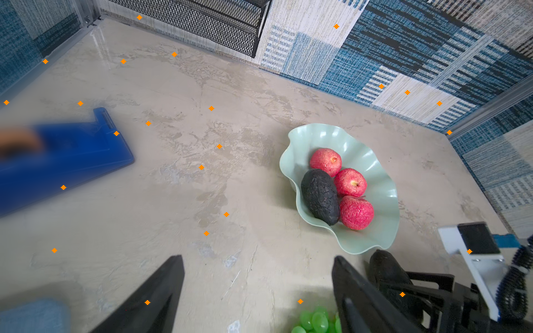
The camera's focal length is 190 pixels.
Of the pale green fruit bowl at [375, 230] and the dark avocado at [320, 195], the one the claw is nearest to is the dark avocado.
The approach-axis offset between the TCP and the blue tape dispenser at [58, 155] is 12.8 cm.
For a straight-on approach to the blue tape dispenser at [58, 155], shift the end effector 21.7 cm left and 0.0 cm up.
